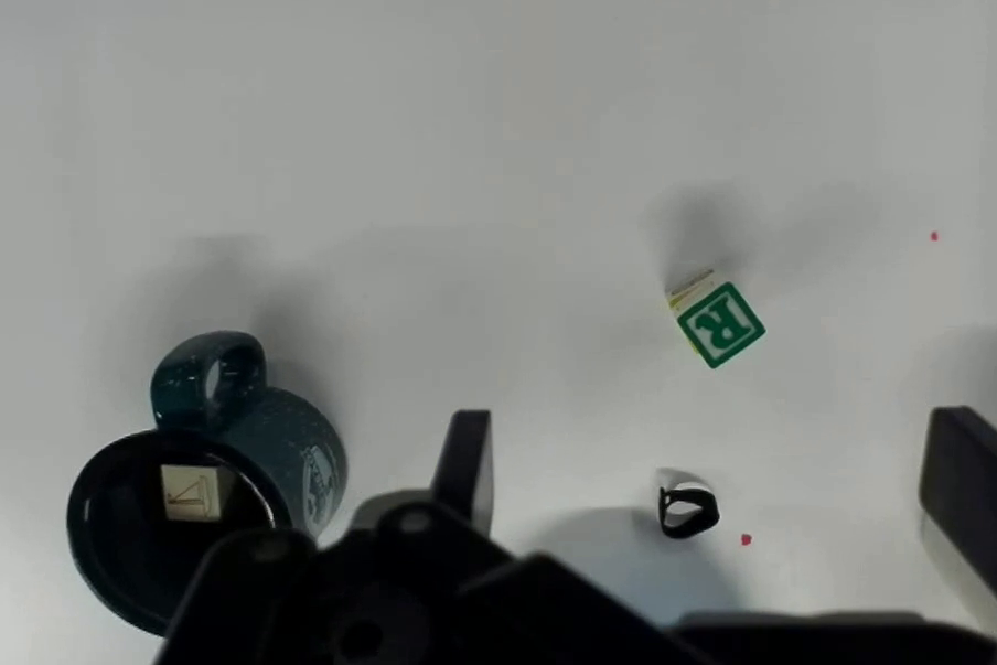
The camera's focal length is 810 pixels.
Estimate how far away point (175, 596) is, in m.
0.386
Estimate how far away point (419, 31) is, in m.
0.400
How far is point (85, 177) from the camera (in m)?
0.429
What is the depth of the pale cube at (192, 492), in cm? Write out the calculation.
True span ~ 3.3 cm
Endpoints: (163, 492), (229, 492)
Span in pixels = 229 - 163 = 66 px
Depth = focal length * true span / span in pixels = 810 * 3.3 / 66 = 40.5 cm
